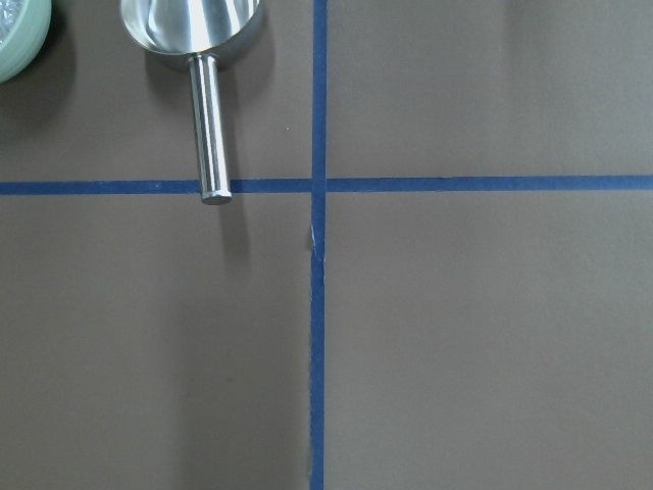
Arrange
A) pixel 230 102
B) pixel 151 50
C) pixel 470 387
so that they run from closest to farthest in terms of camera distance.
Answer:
1. pixel 151 50
2. pixel 470 387
3. pixel 230 102

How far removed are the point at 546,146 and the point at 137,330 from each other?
1.039 feet

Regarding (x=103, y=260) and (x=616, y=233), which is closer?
(x=616, y=233)

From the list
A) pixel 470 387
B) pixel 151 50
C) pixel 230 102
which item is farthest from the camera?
pixel 230 102

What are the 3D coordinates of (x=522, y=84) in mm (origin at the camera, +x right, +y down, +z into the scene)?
(137, -111, 330)

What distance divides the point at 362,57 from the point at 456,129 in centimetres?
8.4

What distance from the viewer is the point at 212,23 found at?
320mm

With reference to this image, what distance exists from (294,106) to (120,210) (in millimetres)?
147

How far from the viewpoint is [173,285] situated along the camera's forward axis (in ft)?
1.11

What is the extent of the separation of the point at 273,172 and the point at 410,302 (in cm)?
13.4

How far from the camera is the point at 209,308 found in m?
0.34

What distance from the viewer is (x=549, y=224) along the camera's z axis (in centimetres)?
32.4

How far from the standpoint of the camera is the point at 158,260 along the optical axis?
1.119ft

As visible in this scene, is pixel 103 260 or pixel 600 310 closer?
pixel 600 310

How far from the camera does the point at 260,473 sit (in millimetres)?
329

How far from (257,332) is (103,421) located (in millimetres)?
129

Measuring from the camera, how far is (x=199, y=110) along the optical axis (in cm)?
29.3

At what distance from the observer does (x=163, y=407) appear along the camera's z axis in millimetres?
335

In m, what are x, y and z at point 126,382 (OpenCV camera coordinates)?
(-0.145, 0.100, 0.338)

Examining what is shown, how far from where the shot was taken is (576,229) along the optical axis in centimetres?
32.3

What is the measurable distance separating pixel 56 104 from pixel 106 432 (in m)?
0.24

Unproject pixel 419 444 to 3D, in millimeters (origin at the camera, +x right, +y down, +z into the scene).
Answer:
(63, 138, 323)
